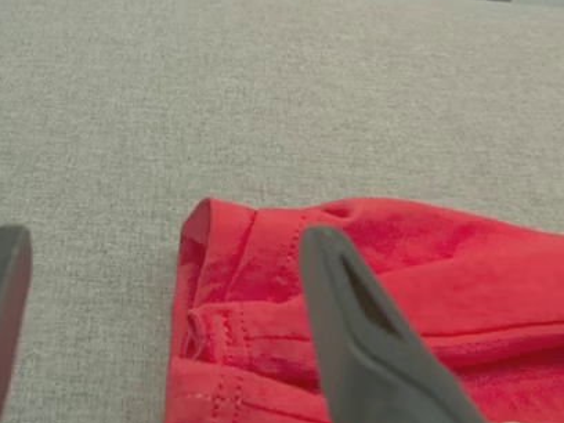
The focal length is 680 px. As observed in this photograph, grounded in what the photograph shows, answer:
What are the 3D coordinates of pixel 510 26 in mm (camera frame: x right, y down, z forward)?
(133, -110, 434)

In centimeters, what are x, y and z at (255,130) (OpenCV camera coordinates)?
(-1.2, -3.4, 28.9)

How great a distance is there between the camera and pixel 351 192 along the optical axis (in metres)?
0.266

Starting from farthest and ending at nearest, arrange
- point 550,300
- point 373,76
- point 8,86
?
point 373,76 > point 8,86 > point 550,300

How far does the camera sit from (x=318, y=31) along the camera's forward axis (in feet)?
1.246

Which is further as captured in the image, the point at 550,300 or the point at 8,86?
the point at 8,86

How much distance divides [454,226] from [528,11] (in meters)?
0.282

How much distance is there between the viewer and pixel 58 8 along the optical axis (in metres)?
0.361

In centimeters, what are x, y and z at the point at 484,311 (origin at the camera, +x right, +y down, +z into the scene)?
(5.5, 2.8, 20.2)

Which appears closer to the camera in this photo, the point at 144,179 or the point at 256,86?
the point at 144,179

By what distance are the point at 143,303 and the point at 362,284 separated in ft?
0.426

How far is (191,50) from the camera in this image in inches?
13.31

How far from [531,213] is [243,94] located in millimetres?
127

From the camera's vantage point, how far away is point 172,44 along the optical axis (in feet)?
1.117

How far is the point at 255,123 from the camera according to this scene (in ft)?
0.959

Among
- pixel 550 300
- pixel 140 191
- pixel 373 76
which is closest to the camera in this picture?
pixel 550 300

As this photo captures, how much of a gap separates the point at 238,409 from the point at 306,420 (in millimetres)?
17

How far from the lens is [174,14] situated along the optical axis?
373 mm

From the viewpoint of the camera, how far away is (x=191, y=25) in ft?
1.192

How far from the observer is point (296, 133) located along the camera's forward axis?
0.958ft

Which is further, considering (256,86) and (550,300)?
(256,86)

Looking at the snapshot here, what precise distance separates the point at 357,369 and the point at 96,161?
0.643 ft

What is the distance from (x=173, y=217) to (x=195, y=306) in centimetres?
6.0
